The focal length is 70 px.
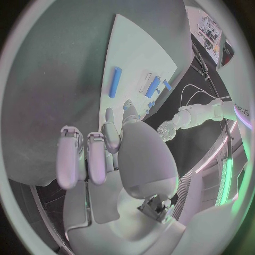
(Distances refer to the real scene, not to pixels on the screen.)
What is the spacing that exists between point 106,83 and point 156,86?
16.0 cm

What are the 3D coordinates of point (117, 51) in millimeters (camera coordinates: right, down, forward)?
(-11, -96, 88)

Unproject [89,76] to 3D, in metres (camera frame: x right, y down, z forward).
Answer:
(-0.056, -0.064, 0.094)

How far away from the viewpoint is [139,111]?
0.371 m

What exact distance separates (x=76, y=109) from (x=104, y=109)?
0.070 m

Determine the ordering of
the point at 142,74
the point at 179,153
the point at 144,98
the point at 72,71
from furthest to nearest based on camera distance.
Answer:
1. the point at 179,153
2. the point at 144,98
3. the point at 142,74
4. the point at 72,71

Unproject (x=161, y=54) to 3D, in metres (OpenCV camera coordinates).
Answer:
(0.102, -0.163, 0.145)

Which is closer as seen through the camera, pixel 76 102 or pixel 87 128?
pixel 76 102

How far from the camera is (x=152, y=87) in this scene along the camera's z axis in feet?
0.654

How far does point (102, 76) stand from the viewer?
0.110m

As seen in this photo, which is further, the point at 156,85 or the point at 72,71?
the point at 156,85

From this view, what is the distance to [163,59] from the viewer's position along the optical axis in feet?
0.547

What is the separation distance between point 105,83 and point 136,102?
17.0 cm

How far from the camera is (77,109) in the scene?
121 millimetres

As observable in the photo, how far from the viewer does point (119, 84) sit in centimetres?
14.7

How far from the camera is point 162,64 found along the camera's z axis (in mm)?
183

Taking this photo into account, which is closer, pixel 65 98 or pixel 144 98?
pixel 65 98

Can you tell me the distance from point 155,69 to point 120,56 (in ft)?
0.470

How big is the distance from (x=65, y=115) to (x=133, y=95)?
0.187 meters

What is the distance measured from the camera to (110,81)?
0.126 m

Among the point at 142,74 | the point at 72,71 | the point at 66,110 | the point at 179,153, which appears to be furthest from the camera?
the point at 179,153

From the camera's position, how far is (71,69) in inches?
2.65

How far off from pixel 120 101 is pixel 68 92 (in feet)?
0.444
